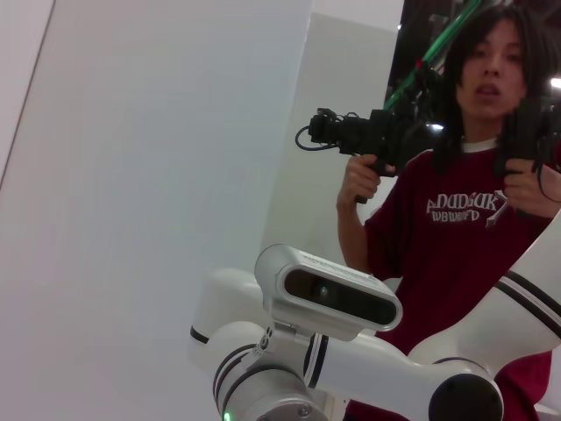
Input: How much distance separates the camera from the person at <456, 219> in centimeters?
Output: Approx. 105.4 cm
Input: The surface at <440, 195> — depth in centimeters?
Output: Approx. 109.2 cm
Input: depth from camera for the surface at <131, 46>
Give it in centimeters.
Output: Approx. 82.0 cm
